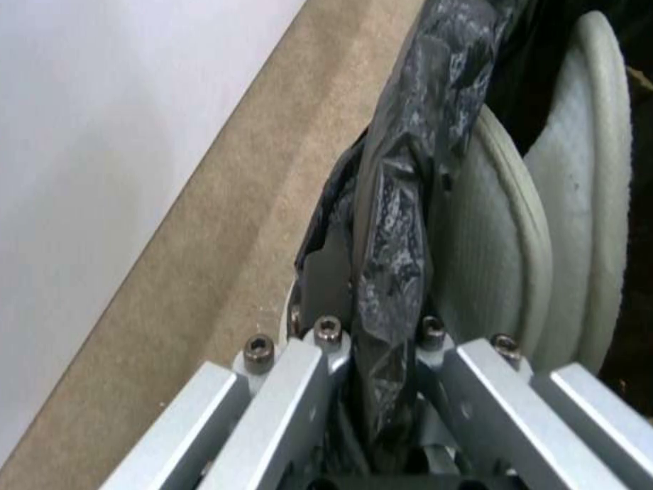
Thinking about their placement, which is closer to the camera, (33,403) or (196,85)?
(33,403)

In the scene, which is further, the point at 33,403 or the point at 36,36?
the point at 33,403

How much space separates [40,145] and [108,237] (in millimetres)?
151

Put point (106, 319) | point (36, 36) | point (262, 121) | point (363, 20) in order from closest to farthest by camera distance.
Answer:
point (36, 36), point (106, 319), point (262, 121), point (363, 20)

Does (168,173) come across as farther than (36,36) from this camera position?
Yes

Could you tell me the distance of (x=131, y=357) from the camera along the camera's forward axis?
478 mm

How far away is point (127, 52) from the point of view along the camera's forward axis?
36.3 cm

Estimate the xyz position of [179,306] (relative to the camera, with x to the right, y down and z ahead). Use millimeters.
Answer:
(-219, 68, 517)

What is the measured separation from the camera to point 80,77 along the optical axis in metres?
0.321

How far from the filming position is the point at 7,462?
40.8cm

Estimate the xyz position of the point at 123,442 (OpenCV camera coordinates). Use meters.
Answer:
(-0.259, 0.188, 0.439)

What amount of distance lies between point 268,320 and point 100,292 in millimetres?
231

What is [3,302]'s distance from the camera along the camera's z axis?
331 millimetres

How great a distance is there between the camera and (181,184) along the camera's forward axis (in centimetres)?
57.2

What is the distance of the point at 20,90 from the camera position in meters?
0.274

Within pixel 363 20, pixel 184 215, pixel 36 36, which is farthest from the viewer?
pixel 363 20

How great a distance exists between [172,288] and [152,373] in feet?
0.317

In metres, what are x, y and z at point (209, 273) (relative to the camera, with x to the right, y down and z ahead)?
(-0.184, 0.033, 0.546)

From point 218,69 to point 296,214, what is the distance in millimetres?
217

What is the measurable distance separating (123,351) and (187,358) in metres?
0.086

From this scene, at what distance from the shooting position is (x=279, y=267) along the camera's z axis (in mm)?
580

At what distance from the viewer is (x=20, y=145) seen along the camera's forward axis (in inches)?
11.42

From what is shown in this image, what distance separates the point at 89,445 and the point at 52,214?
227 millimetres
